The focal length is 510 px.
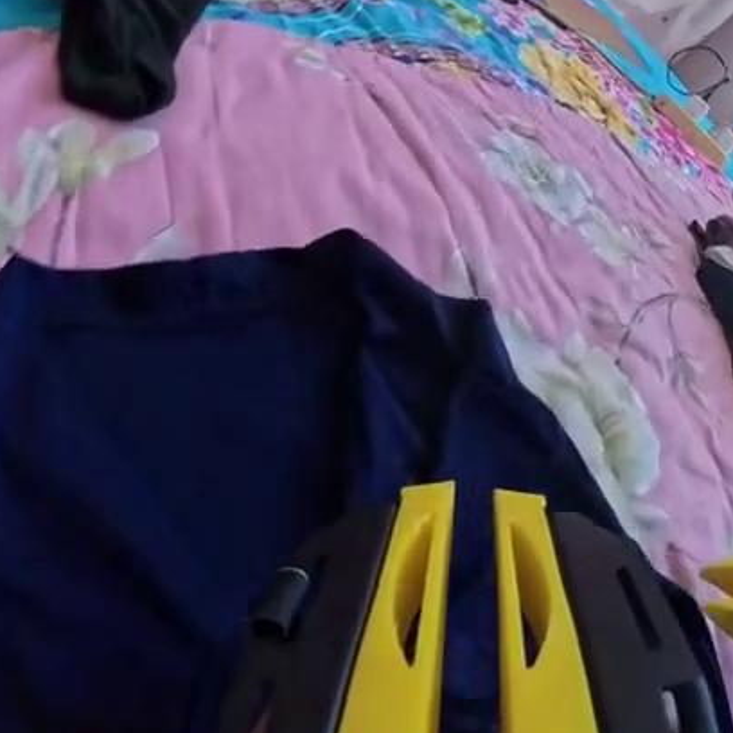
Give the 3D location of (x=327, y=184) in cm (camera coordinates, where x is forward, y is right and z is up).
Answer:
(34.0, -2.9, 12.3)

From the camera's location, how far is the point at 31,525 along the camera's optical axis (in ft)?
0.589

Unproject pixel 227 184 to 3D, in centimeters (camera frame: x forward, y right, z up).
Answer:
(31.0, -8.8, 11.4)

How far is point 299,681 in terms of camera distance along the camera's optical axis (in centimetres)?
6.8

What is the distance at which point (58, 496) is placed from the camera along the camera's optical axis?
18.7cm

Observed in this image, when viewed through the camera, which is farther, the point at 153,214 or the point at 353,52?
the point at 353,52

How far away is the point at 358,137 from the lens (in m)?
0.381

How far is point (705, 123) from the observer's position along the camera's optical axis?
0.875 metres

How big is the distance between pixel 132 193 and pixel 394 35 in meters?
0.405

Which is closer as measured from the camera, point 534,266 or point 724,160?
point 534,266

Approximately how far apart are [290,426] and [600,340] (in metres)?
0.260

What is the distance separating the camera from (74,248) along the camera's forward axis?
253mm

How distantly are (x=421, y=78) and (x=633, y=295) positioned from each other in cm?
30.6

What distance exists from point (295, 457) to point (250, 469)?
0.074 ft

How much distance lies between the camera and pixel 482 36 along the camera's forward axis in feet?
2.088

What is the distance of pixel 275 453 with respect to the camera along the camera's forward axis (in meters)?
0.238

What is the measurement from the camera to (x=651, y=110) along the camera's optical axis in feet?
2.827

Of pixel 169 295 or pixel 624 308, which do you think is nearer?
pixel 169 295

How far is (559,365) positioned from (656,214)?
0.349 metres

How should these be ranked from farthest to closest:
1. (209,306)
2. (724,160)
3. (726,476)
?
(724,160)
(726,476)
(209,306)

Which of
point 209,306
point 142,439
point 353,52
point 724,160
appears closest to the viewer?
point 142,439

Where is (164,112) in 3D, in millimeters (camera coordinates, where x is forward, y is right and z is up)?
(323, -142, 175)

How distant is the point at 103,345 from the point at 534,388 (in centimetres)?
25.7
